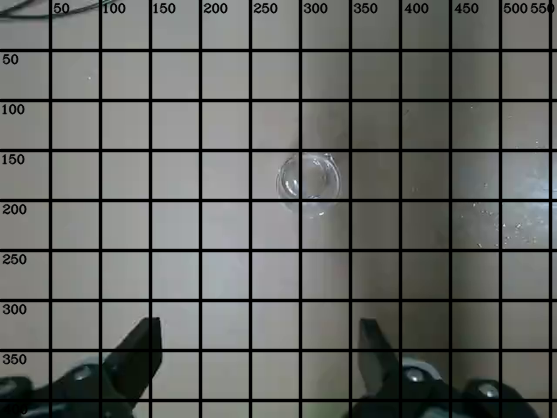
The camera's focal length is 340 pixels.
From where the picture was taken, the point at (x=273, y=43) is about 55.5 centimetres away.
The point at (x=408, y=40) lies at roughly 55.5 centimetres from the camera.
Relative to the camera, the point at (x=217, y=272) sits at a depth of 62.3 centimetres.
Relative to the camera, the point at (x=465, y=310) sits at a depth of 64.1 centimetres.
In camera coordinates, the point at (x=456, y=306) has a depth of 64.0 centimetres.
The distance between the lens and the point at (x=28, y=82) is 56.1 centimetres.
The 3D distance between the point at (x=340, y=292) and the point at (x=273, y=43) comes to 45.2 centimetres.
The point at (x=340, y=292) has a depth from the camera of 63.3 centimetres.
